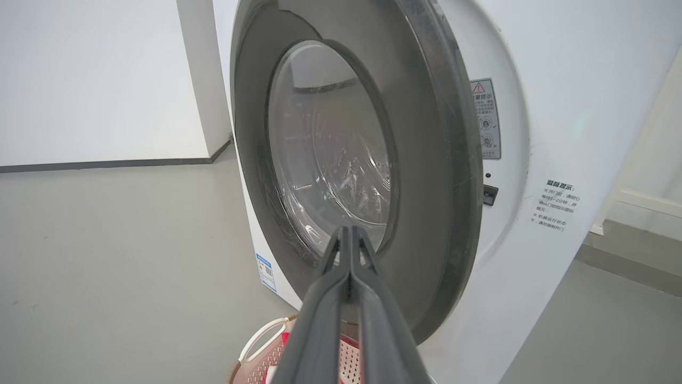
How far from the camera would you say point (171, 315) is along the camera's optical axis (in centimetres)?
74.3

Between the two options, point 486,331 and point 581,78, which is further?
point 486,331

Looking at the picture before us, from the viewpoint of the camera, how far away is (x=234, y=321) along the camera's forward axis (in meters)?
0.72

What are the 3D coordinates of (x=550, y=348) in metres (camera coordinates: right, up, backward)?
(0.524, -0.333, -0.623)

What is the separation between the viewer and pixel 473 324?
0.36 metres

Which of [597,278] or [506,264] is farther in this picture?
[597,278]

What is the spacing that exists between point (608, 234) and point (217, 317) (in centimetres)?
132.6

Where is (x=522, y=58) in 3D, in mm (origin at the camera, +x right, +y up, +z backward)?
(169, 142, -231)

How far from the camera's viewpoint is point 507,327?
1.090ft

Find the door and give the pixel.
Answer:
(427, 159)

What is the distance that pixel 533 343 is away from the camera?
0.63m

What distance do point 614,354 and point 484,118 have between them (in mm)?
759

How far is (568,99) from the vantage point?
21.6cm

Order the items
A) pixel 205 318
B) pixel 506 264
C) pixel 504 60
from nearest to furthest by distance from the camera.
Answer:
pixel 504 60
pixel 506 264
pixel 205 318

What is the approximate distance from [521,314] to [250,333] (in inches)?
24.44

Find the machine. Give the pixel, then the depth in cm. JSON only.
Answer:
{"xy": [586, 80], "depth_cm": 20.3}

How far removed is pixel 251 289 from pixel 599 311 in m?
1.03

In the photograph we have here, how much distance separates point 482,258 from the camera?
1.100ft

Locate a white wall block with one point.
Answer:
(106, 80)

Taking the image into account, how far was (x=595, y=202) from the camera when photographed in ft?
0.74
